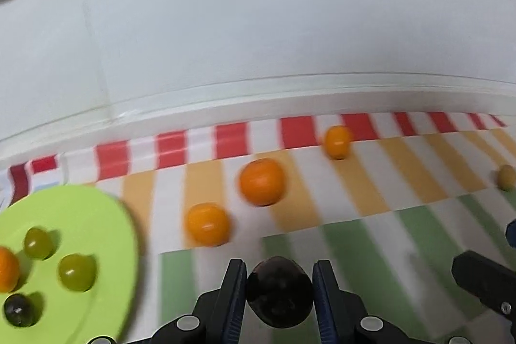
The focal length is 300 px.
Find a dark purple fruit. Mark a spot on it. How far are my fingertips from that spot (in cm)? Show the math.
Where the fingertips would meet: at (278, 271), depth ≈ 13.1 cm
Dark purple fruit: at (279, 293), depth ≈ 10.9 cm
Ahead = object depth - fingertip depth = 10.9 - 13.1 = -2.2 cm
Right of the fingertips ≈ 0.0 cm
Down from the fingertips ≈ 0.3 cm
Total distance = √(ahead² + right² + down²) = √((-2.2)² + 0.0² + 0.3²) = 2.2 cm
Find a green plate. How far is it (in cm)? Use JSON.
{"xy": [57, 213], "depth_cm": 22.3}
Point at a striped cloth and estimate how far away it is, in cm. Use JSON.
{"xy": [379, 252], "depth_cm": 21.3}
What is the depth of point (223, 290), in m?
0.096
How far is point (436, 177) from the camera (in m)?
0.280
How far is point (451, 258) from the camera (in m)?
0.205
